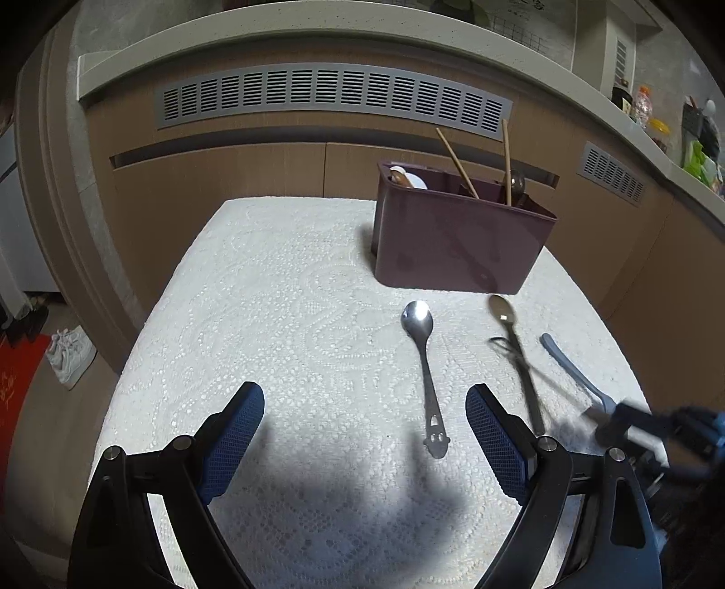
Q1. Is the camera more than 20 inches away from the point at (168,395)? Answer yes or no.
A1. no

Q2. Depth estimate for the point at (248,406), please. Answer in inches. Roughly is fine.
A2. 4

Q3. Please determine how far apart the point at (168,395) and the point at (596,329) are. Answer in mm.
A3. 466

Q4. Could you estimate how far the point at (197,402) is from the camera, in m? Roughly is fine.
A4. 0.16

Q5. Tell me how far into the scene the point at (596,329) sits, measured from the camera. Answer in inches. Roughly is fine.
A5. 11

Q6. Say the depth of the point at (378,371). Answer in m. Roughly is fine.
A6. 0.20

